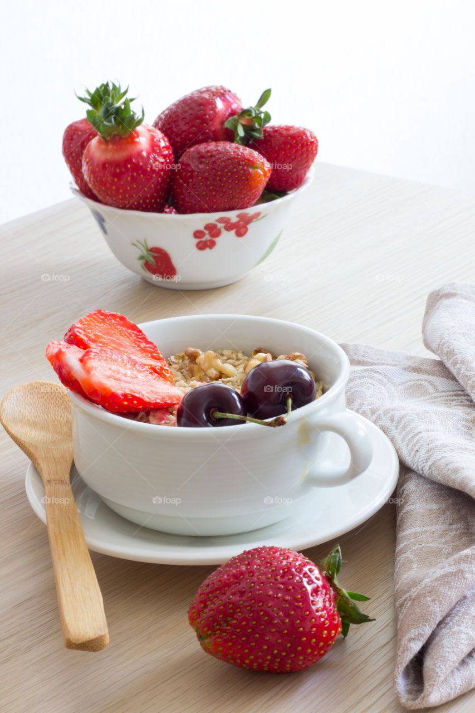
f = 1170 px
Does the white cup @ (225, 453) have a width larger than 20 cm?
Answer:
nope
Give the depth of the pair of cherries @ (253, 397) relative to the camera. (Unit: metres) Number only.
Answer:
0.449
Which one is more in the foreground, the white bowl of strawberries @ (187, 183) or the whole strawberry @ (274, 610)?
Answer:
whole strawberry
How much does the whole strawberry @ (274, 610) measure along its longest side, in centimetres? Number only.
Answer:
6.1
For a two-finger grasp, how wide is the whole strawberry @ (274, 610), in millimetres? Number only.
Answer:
43
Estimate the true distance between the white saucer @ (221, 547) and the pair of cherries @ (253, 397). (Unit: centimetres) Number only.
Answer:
5.8
